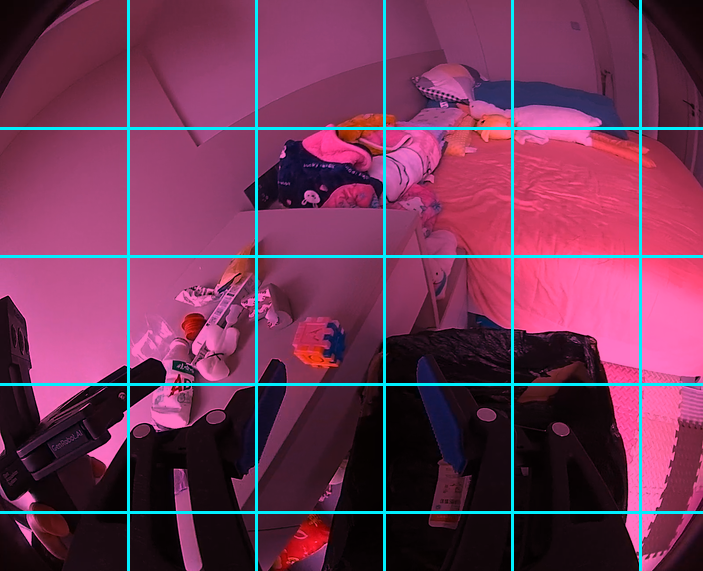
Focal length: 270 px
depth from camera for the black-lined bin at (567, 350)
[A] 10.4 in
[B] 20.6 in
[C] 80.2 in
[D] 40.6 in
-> A
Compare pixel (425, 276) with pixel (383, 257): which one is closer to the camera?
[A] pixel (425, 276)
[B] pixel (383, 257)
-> B
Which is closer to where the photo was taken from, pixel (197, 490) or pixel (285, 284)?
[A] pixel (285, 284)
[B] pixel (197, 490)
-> B
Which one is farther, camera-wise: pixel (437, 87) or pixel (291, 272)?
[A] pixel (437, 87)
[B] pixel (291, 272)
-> A
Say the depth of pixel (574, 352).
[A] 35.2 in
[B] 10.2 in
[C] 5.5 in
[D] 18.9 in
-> B
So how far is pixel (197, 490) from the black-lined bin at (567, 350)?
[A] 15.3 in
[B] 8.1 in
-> A
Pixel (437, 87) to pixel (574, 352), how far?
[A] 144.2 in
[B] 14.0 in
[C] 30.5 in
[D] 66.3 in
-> D
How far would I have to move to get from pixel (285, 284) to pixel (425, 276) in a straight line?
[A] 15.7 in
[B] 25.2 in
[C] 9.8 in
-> C
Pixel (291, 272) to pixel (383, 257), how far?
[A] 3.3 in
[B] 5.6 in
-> B
